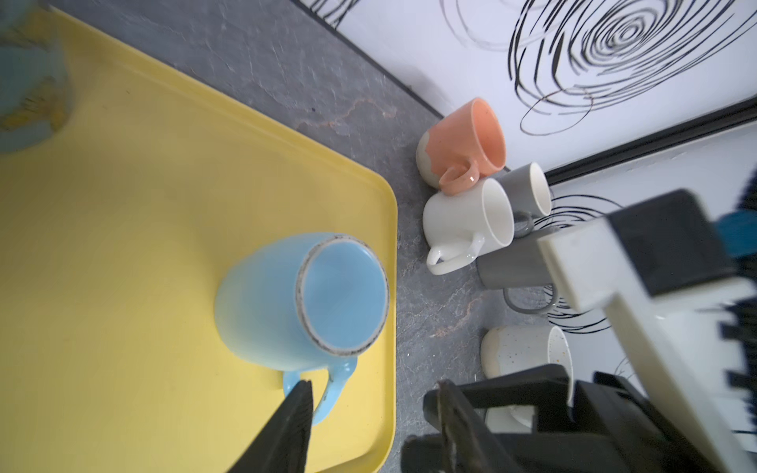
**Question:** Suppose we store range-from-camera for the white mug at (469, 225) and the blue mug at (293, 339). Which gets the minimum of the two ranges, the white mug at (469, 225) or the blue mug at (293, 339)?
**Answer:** the blue mug

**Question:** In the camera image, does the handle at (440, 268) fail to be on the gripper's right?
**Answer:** no

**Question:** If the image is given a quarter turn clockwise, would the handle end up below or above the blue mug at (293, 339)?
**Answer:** below

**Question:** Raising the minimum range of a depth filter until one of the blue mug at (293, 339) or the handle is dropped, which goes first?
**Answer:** the blue mug

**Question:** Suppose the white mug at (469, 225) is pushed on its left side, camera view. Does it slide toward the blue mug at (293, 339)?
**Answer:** no

